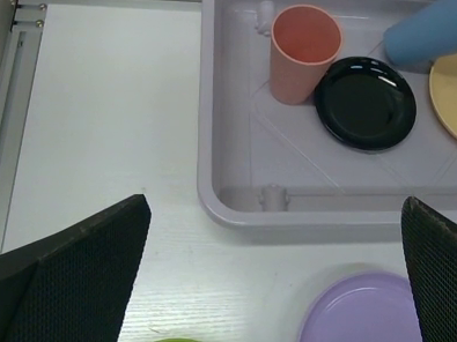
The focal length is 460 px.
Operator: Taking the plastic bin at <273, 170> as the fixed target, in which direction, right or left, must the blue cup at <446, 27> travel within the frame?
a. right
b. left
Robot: b. left
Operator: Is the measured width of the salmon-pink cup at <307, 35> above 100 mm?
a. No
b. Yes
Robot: a. No
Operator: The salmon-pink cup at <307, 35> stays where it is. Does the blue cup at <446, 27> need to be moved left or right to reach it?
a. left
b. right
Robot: a. left
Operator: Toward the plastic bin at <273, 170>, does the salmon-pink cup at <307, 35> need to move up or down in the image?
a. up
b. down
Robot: b. down
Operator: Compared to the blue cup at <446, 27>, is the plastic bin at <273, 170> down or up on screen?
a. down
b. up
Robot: a. down
